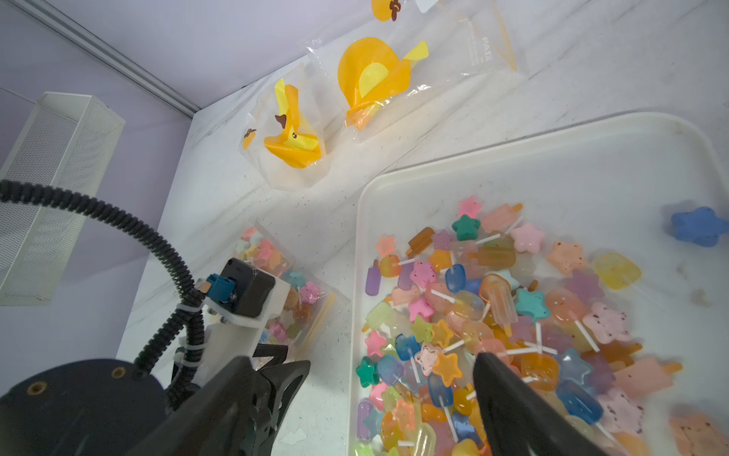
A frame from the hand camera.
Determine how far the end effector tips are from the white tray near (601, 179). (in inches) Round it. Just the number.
9
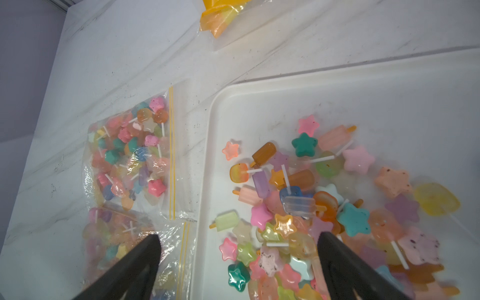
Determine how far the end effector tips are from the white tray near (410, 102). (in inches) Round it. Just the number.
7
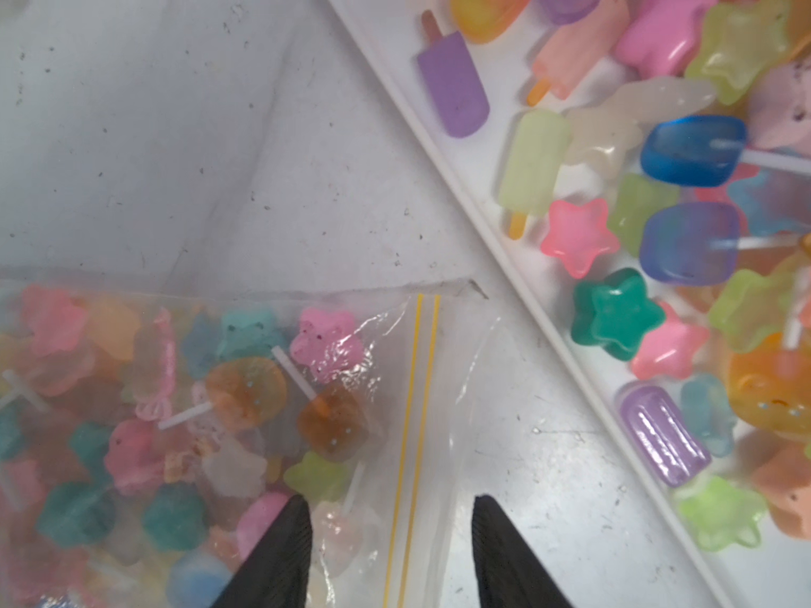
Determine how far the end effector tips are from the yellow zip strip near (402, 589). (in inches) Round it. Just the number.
2
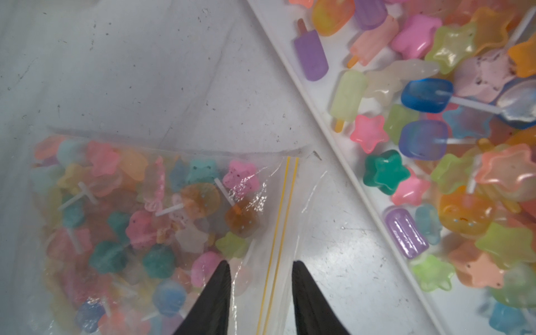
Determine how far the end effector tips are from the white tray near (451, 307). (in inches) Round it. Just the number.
5
